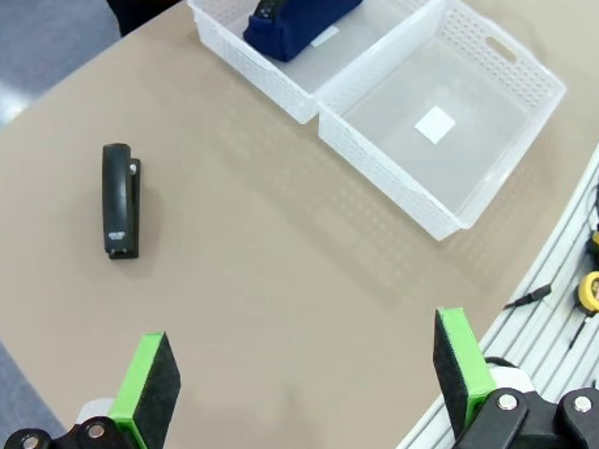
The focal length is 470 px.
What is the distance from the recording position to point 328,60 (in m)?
0.612

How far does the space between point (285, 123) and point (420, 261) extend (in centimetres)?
22.9

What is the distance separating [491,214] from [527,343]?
0.234 meters

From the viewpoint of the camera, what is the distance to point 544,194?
1.902ft

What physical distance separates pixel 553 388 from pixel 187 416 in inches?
20.89

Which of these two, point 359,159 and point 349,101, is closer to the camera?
point 359,159

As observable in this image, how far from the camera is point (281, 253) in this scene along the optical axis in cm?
51.1

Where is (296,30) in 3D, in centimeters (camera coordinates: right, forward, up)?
(-0.2, 58.0, 25.0)

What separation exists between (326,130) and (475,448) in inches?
18.97

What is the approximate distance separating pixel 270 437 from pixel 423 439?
0.251 m

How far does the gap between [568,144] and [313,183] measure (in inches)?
15.51

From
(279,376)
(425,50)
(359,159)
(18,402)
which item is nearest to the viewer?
(279,376)

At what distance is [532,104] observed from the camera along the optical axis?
0.608 meters

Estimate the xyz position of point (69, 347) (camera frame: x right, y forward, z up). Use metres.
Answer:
(-0.237, 0.445, -0.132)

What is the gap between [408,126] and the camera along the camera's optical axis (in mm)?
587

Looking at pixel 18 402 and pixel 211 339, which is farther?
pixel 18 402

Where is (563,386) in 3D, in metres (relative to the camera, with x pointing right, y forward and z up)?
(0.405, 0.623, -0.251)

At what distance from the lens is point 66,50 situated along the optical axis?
1669 mm

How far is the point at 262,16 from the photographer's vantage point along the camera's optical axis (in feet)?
1.746

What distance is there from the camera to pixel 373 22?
2.124ft

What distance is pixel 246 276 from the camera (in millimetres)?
497

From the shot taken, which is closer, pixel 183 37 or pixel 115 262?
pixel 115 262

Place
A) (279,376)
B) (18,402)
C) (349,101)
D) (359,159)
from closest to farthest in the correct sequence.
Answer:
1. (279,376)
2. (359,159)
3. (349,101)
4. (18,402)
